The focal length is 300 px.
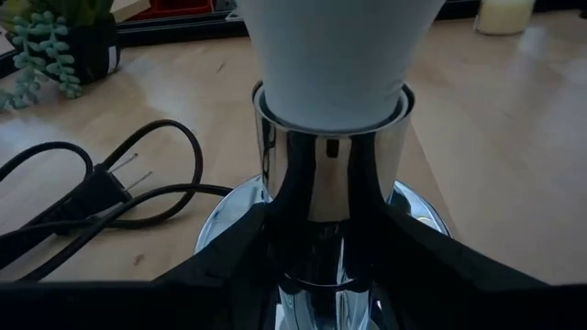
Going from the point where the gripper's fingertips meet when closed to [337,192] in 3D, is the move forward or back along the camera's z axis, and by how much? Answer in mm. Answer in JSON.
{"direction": "back", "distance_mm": 32}

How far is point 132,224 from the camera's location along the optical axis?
0.495 feet

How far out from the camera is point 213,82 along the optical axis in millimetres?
282

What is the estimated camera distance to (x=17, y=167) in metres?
0.20

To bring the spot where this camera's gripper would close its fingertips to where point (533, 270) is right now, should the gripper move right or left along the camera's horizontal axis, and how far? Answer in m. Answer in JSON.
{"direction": "right", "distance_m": 0.081}

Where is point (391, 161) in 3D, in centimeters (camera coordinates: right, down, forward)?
(2.5, -0.1, 7.9)

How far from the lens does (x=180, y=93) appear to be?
0.27 meters

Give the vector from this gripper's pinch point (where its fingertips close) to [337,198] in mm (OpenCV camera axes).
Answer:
(1, -11, -31)

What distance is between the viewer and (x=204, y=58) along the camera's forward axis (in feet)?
1.11

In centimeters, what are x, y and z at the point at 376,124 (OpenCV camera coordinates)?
(1.9, -1.0, 7.1)

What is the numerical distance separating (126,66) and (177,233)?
0.28m

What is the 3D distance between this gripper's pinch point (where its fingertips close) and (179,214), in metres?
0.09

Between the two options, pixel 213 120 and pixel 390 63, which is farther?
pixel 213 120

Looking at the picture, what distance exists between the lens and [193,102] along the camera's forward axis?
0.823 feet

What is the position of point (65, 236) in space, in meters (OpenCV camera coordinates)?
(-0.120, 0.036, 0.153)

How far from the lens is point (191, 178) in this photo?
6.94 inches

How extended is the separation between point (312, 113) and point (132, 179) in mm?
156

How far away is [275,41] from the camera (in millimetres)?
59

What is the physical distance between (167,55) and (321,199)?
35.9 centimetres

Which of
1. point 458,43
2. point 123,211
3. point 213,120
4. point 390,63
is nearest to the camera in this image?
point 390,63

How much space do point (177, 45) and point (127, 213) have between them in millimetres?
303

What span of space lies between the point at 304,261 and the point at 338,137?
0.138 feet

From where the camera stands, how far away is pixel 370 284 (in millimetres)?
96

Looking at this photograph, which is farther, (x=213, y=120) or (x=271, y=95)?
(x=213, y=120)

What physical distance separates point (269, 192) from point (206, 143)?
0.13 m

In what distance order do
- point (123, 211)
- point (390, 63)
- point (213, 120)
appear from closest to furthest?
point (390, 63)
point (123, 211)
point (213, 120)
